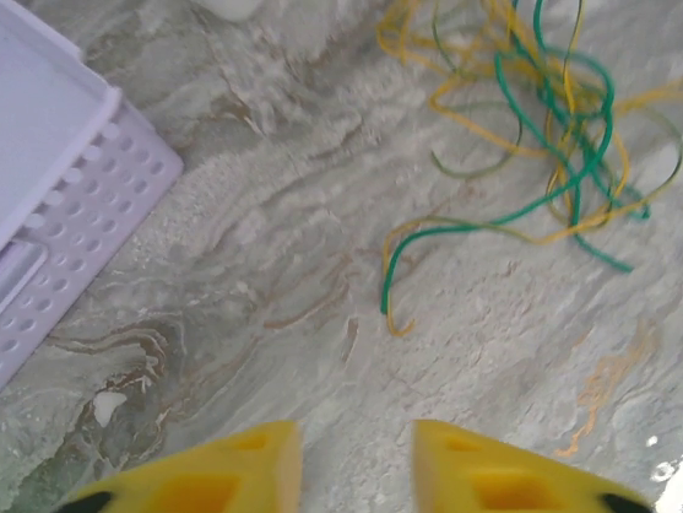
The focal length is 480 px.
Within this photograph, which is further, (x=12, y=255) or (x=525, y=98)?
(x=525, y=98)

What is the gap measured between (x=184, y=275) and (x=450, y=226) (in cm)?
15.9

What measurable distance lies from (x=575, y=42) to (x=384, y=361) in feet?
0.70

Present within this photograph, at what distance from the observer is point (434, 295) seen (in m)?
0.25

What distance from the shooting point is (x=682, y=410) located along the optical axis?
210 mm

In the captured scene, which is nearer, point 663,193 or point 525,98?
point 663,193

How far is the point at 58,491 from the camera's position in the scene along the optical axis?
269 millimetres

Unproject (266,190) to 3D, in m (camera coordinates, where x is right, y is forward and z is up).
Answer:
(-0.046, 0.296, 0.040)

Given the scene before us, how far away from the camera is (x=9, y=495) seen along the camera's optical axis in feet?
0.90

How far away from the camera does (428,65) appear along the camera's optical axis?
295 millimetres

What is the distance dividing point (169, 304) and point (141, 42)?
20.7 centimetres

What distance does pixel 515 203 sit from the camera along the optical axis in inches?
10.10

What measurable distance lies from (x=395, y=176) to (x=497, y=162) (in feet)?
0.19

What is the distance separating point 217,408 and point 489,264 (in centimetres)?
16.5

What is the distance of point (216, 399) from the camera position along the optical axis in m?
0.26

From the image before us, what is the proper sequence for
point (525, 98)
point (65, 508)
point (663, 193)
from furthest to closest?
point (525, 98) > point (663, 193) > point (65, 508)

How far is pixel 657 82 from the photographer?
257 mm

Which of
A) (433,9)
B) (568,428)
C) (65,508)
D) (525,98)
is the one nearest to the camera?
(65,508)

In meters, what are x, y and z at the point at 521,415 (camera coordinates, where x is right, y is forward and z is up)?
(0.086, 0.225, -0.075)

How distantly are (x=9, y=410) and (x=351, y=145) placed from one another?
0.867 ft

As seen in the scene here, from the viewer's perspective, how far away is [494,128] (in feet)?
0.89

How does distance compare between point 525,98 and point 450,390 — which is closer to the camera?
point 450,390

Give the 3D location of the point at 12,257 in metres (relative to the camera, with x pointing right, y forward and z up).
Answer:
(-0.162, 0.237, 0.000)
